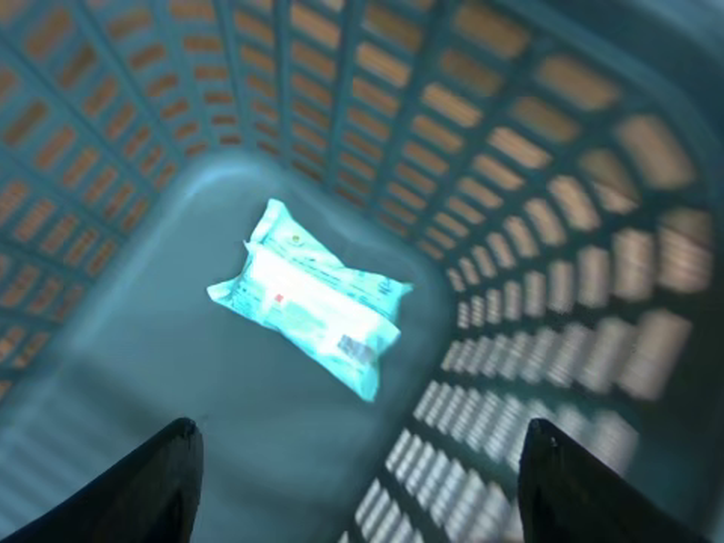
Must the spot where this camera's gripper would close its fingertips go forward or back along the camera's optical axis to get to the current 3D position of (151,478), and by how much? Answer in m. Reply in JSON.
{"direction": "back", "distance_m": 0.021}

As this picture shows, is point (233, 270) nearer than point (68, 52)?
No

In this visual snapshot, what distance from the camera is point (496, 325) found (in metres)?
0.277

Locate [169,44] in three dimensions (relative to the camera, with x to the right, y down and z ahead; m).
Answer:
(-0.102, -0.120, 0.257)

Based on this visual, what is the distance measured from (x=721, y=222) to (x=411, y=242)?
0.722ft

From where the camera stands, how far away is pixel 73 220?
0.282 metres

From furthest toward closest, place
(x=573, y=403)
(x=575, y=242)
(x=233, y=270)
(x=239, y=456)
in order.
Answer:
(x=233, y=270), (x=239, y=456), (x=575, y=242), (x=573, y=403)

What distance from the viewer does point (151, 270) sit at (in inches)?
13.73

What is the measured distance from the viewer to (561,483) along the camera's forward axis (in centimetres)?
7.4

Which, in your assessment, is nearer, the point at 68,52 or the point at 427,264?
the point at 68,52

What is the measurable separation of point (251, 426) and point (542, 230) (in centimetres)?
22.8

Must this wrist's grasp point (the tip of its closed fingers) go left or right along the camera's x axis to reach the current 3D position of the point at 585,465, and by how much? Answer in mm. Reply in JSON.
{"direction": "right", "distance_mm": 35}

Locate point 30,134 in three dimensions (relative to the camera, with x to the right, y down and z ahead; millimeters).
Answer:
(-157, -65, 228)

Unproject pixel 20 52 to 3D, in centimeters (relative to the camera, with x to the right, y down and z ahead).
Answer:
(-14.5, -9.3, 20.4)

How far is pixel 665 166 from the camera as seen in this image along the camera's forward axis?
162mm

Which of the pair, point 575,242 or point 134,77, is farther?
point 134,77

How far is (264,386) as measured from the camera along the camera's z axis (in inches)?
13.36

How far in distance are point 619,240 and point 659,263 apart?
0.022m

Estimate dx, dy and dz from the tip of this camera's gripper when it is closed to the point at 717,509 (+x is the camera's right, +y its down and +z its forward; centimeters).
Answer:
(8.1, 1.9, 1.3)

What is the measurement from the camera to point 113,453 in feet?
1.058

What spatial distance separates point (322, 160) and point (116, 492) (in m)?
0.274

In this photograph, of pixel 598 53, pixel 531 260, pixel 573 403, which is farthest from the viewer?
pixel 531 260

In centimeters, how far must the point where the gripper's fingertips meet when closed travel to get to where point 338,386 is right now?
25.1

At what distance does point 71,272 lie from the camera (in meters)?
0.303

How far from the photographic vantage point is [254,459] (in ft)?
1.080

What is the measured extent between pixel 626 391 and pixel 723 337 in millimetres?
33

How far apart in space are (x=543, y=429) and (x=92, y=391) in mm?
329
